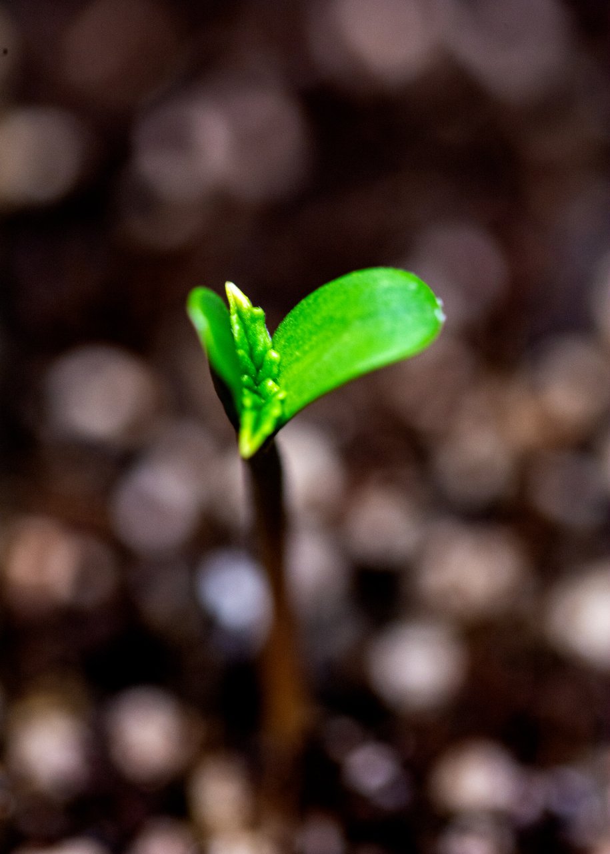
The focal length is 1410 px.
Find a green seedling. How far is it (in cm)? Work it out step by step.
Pixel: (269, 404)
Edge pixels: (265, 796), (320, 289)
Span in pixels = √((320 - 265)² + (796 - 289)²) = 510 px
True span ≈ 2.6 cm
Depth = focal length × true span / span in pixels = 1410 × 2.6 / 510 = 7.2 cm
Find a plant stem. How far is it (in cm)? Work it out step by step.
Pixel: (281, 636)
Edge pixels: (268, 444), (283, 810)
Span in pixels = √((283 - 268)² + (810 - 444)²) = 366 px
True span ≈ 2.4 cm
Depth = focal length × true span / span in pixels = 1410 × 2.4 / 366 = 9.2 cm
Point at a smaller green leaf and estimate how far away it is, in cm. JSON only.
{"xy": [253, 372], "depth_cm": 7.4}
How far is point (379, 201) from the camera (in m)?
0.129
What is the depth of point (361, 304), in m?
0.073
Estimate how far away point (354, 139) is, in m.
0.132
